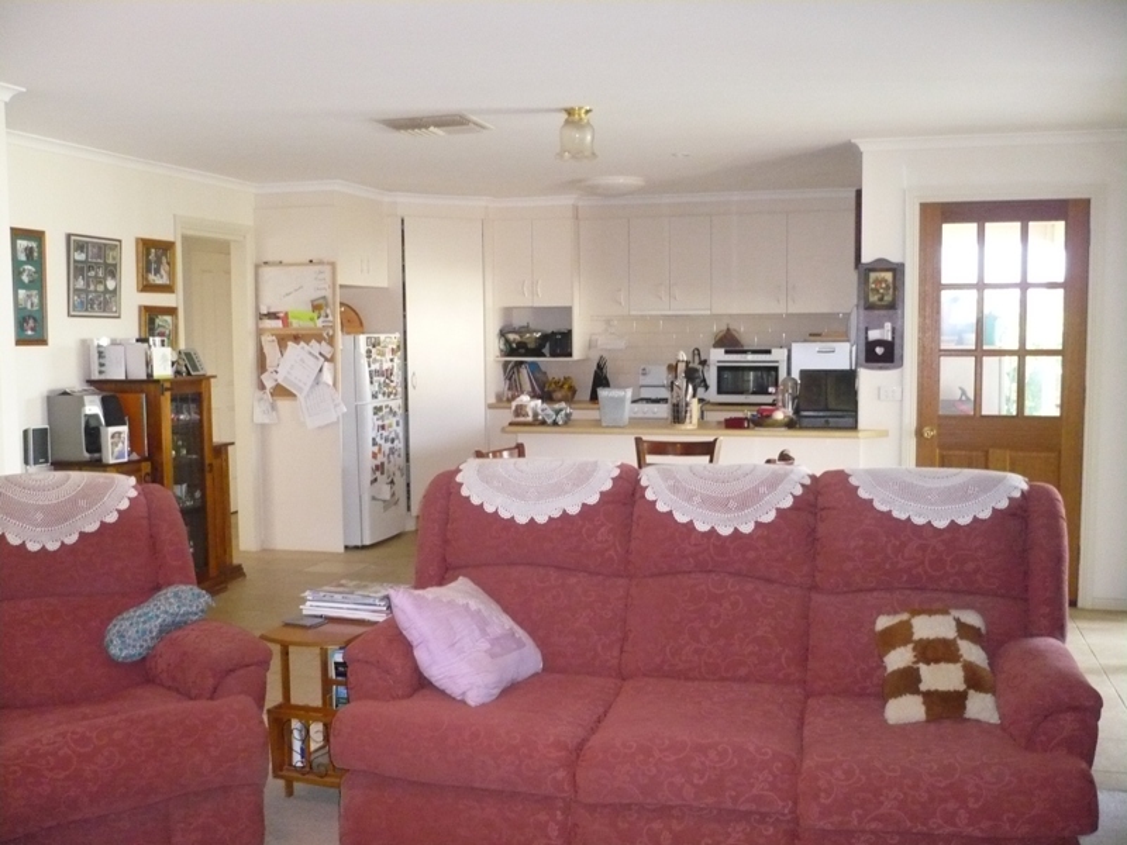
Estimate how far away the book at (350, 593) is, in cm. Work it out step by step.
Opposite edges: (303, 593), (389, 601)
Real size: about 28.9 cm
Size in the image = sqrt((389 - 303)^2 + (601 - 593)^2) = 86 px
Focal length: about 1140 px
Distance from the camera = focal length * real size / size in the image = 1140 * 28.9 / 86 = 383.1 cm
